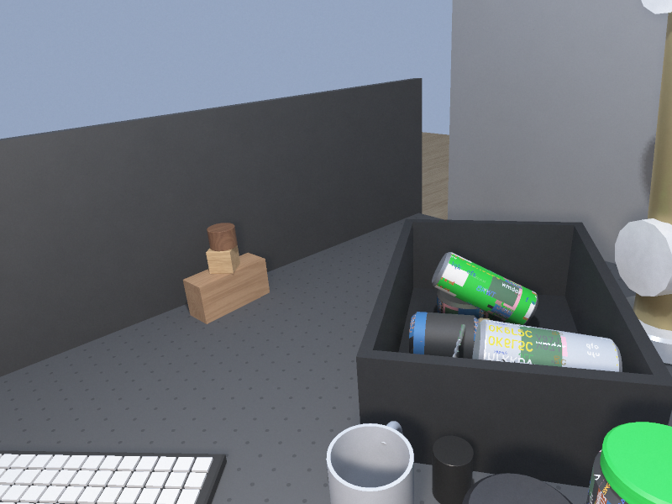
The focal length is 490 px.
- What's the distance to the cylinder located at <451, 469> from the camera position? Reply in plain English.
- The camera is 41.9 cm from the cylinder located at <451, 469>.
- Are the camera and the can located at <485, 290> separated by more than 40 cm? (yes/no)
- Yes
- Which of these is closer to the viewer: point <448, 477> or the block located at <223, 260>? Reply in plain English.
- Point <448, 477>, it seems.
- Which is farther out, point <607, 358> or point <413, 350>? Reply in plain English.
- It would be point <413, 350>.
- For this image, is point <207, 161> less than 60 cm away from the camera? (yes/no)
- No
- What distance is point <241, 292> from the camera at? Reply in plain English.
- I'd say 79.9 cm.
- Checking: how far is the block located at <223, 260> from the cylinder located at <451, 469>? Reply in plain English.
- About 47.6 cm.
